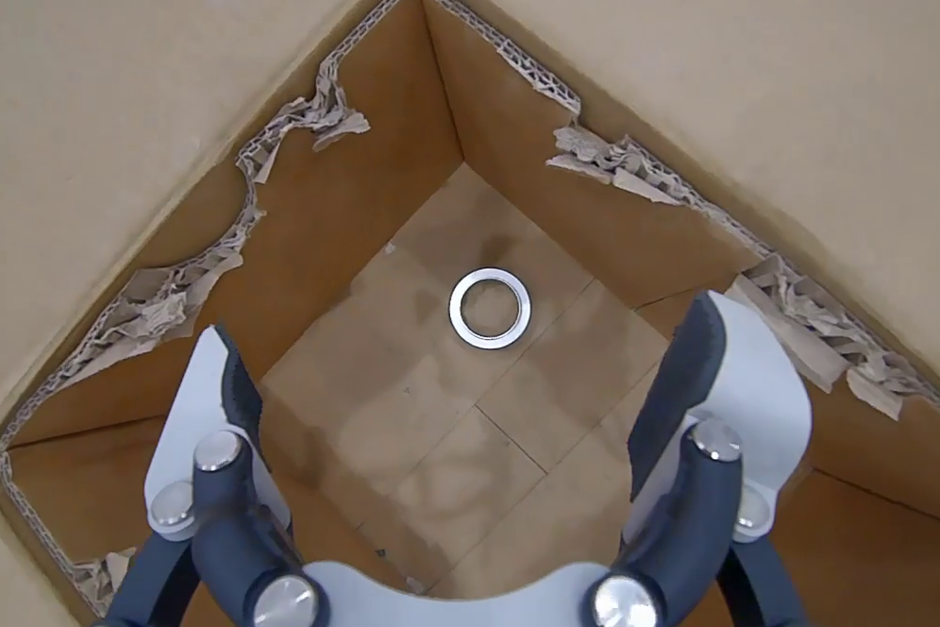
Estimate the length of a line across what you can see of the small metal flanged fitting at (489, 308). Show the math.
Real size ≈ 5.1 cm
Edges: (449, 308), (530, 308)
Apparent size = 530 - 449 = 81 px
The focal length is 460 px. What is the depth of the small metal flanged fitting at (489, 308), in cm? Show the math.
Depth = focal length × real size / apparent size = 460 × 5.1 / 81 = 29.0 cm
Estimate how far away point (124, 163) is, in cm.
14.9
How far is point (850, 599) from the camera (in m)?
0.183
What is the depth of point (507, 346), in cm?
29.3
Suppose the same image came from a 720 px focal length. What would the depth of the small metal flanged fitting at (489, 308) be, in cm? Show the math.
Depth = focal length × real size / apparent size = 720 × 5.1 / 81 = 45.3 cm
